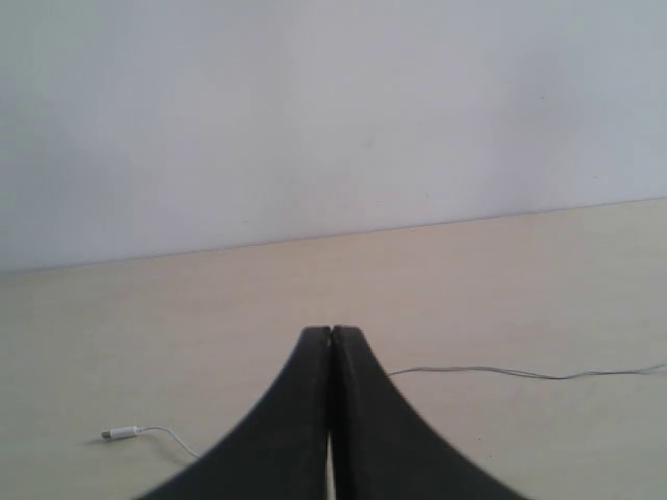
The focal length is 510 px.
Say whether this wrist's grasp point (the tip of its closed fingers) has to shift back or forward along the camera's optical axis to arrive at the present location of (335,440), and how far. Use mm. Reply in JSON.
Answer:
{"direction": "back", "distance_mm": 20}

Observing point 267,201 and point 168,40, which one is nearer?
point 168,40

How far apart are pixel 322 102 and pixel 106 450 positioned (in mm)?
423

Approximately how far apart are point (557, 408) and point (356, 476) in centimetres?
37.0

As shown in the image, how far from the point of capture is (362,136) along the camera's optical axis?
0.642 m

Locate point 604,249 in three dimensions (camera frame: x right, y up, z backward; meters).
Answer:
(0.314, -0.025, -0.594)

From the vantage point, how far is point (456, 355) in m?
0.444

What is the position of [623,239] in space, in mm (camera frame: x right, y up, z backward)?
(347, -14, -615)

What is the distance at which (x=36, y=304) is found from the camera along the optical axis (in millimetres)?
596

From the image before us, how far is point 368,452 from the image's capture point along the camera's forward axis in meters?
0.069

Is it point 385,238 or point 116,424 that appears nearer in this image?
point 116,424

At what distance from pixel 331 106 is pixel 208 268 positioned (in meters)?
0.251

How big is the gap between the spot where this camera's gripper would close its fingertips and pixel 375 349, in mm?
353

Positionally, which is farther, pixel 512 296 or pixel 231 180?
pixel 231 180

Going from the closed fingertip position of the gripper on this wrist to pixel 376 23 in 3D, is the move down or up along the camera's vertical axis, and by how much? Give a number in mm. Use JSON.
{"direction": "up", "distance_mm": 263}

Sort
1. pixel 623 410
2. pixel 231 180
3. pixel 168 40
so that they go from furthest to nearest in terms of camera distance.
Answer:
pixel 231 180
pixel 168 40
pixel 623 410

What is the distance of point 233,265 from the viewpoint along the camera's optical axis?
2.119ft

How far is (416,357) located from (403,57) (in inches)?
13.82

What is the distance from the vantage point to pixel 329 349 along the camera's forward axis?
102 mm

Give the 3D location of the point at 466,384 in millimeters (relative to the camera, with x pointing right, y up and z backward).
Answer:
(108, -126, -411)

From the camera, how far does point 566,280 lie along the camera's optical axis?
1.768ft

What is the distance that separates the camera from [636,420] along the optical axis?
0.363 m

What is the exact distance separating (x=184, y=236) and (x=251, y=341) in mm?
242

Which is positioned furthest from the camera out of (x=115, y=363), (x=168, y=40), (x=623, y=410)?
(x=168, y=40)

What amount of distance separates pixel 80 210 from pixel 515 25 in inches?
22.58

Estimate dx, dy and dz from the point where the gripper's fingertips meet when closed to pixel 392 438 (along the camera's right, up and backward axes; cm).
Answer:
(0.7, 0.2, 4.6)

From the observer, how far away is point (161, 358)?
0.479 meters
